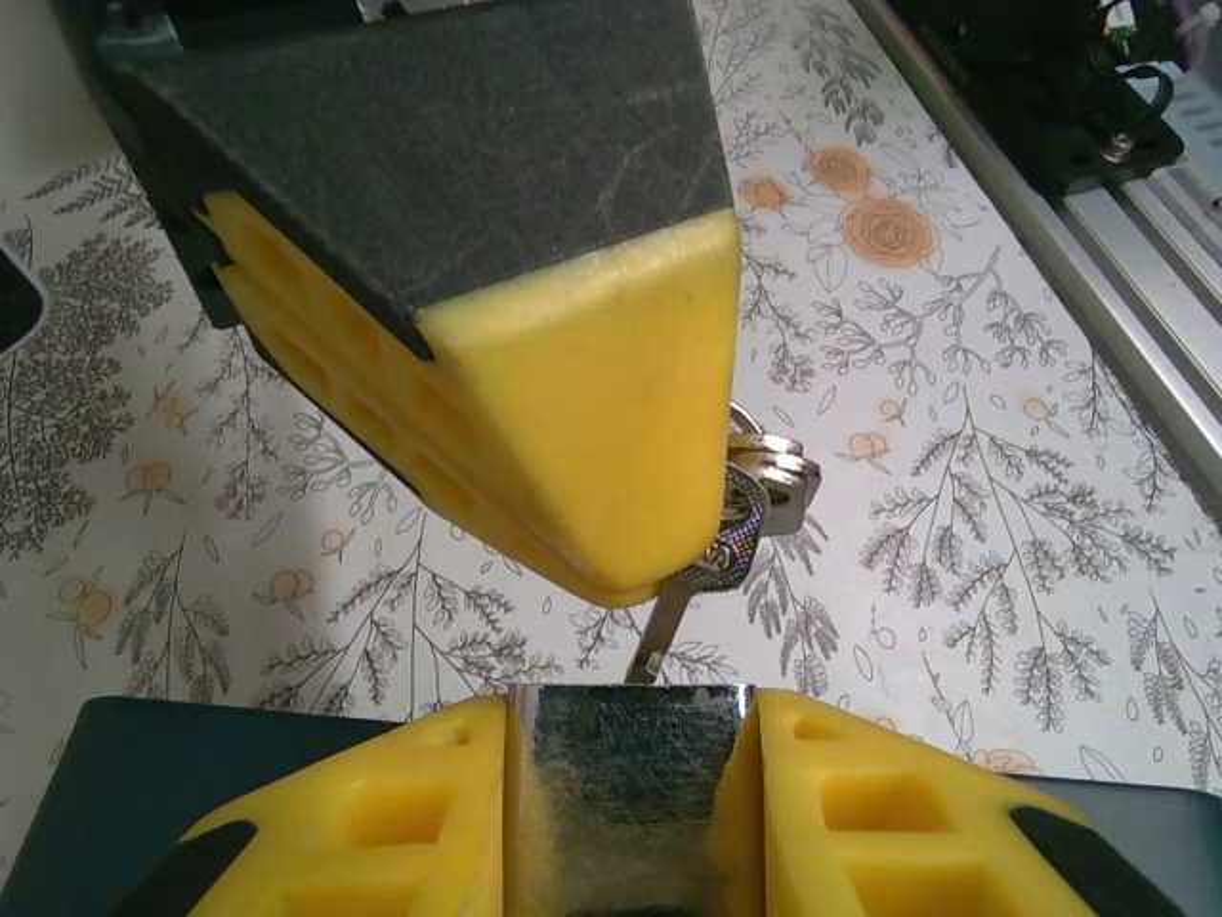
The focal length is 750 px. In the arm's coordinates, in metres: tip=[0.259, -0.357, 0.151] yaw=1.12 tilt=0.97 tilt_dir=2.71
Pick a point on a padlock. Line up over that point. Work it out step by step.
Padlock: at (621, 788)
Spot straight below the gripper: (631, 732)
Error right in the picture ≈ -0.001 m
Error up in the picture ≈ -0.007 m
Picture right, in the arm's axes = (cos(yaw), sin(yaw)) = (cos(1.12), sin(1.12)) = (0.436, 0.900)
Picture up, in the arm's axes = (-sin(yaw), cos(yaw)) = (-0.900, 0.436)
Move = error right × picture right + error up × picture up = -0.001 × (0.436, 0.900) + (-0.007) × (-0.900, 0.436) = (0.006, -0.004) m
Goal = tip + move = (0.259, -0.357) + (0.006, -0.004) = (0.265, -0.361) m
Distance to move = √(0.006² + (-0.004)²) = 0.007 m
Lined up before moving (within 0.02 m)? 0.007 < 0.02, so yes
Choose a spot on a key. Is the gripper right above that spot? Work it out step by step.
Key: at (657, 635)
Spot straight below the gripper: (631, 732)
Error right in the picture ≈ 0.004 m
Error up in the picture ≈ 0.013 m
Picture right, in the arm's axes = (cos(yaw), sin(yaw)) = (cos(1.12), sin(1.12)) = (0.436, 0.900)
Picture up, in the arm's axes = (-sin(yaw), cos(yaw)) = (-0.900, 0.436)
Move = error right × picture right + error up × picture up = 0.004 × (0.436, 0.900) + 0.013 × (-0.900, 0.436) = (-0.010, 0.009) m
Goal = tip + move = (0.259, -0.357) + (-0.010, 0.009) = (0.249, -0.348) m
Distance to move = √((-0.010)² + 0.009²) = 0.013 m
Lined up (within 0.02 m)? 0.013 < 0.02, so yes
